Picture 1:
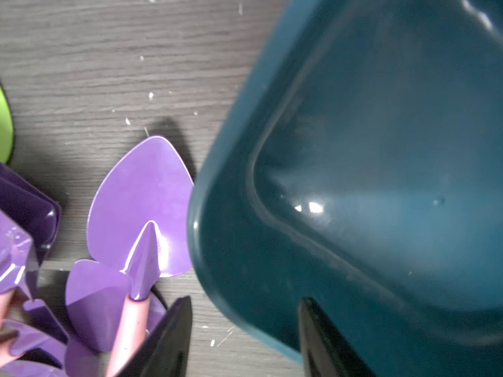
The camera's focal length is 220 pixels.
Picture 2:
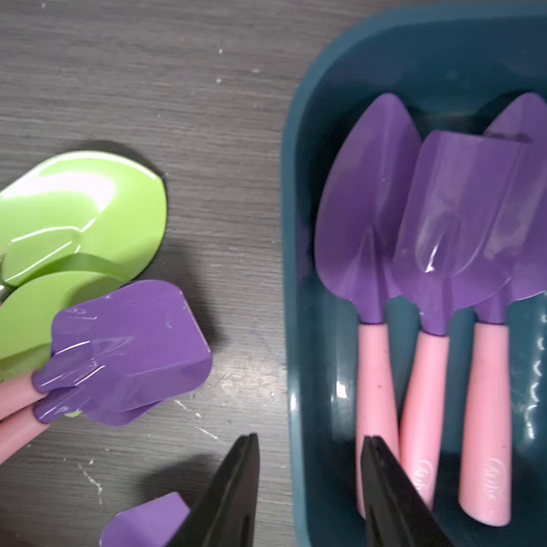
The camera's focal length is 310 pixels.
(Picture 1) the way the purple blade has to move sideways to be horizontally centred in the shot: right.
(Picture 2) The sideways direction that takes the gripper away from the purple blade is left.
